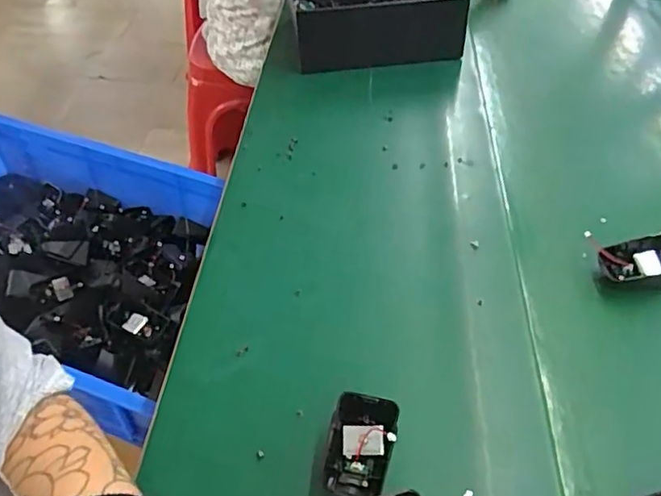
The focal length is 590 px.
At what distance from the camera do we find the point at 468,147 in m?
0.672

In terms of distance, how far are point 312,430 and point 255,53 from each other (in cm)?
98.5

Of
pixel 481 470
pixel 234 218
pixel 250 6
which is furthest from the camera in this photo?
pixel 250 6

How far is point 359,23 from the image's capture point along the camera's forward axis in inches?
30.84

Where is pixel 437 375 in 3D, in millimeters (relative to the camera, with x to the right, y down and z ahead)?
(87, 104, 470)

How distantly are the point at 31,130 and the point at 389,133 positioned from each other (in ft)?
2.164

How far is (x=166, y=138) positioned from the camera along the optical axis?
195.7cm

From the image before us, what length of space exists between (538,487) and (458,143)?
401 mm

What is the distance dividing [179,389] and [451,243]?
0.288 m

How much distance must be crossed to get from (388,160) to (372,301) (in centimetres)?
20.9

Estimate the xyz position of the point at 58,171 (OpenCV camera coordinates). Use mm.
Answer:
(-483, -135, 1060)

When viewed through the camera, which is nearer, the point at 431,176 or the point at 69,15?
the point at 431,176

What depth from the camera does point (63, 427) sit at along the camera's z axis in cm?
33.3

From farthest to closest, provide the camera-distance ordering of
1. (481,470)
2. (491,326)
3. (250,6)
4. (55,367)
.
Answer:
(250,6)
(491,326)
(481,470)
(55,367)

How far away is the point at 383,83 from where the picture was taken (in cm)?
79.4

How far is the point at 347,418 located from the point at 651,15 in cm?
103.5

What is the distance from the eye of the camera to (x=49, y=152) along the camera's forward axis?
40.62 inches

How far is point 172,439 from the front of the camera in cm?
42.6

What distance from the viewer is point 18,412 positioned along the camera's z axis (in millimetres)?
319

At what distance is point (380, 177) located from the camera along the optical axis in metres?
0.654

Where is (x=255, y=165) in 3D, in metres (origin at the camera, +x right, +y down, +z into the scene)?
(-0.085, -0.093, 0.672)

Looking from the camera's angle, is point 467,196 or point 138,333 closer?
point 467,196

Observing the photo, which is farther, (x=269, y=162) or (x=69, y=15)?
(x=69, y=15)
